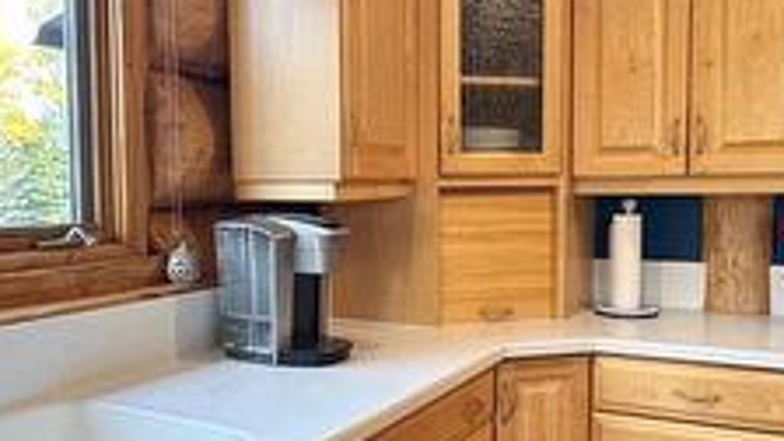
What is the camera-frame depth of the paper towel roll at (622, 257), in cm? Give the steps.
Edge pixels: (624, 200), (624, 315)
Physical size across the view ≈ 32.9 cm
Size in the image = 315 − 200 = 115 px
Focal length ≈ 830 px
Depth = focal length × physical size ÷ size in the image = 830 × 32.9 ÷ 115 = 237.5 cm
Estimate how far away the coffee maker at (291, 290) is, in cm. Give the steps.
Edge pixels: (282, 214), (282, 366)
Physical size across the view ≈ 34.1 cm
Size in the image = 366 − 214 = 152 px
Depth = focal length × physical size ÷ size in the image = 830 × 34.1 ÷ 152 = 186.2 cm
